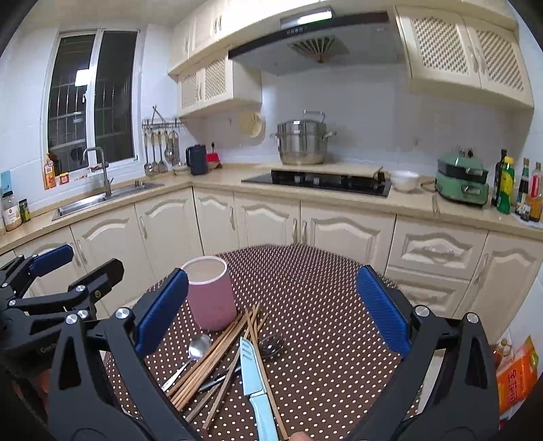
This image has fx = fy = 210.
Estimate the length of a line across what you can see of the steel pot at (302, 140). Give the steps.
Real span ~ 29.4 cm
Opposite edges: (279, 154), (326, 129)
Apparent span = sqrt((326 - 279)**2 + (154 - 129)**2) = 53 px
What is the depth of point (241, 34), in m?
1.006
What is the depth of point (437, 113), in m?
0.836
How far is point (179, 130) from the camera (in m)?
1.767
